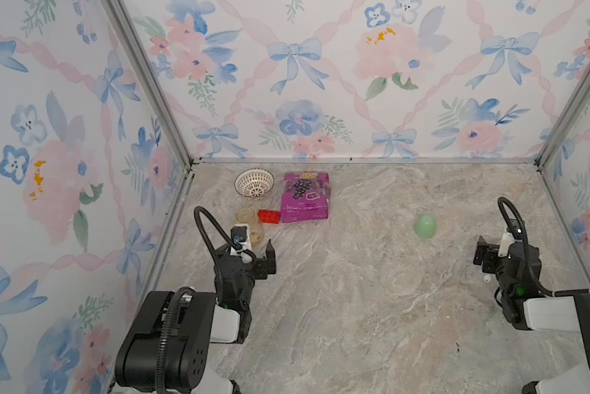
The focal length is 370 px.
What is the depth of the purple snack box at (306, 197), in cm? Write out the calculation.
True span ≈ 14.6 cm
Edges: (281, 197), (331, 197)
Span in pixels = 331 − 281 = 50 px
Distance = focal length × true span / span in pixels = 370 × 14.6 / 50 = 108.0 cm
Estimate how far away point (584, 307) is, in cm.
50.8
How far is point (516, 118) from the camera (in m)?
1.147
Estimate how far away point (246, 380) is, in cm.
81.7
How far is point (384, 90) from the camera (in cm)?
107.7
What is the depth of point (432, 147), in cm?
124.3
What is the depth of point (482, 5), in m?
0.901
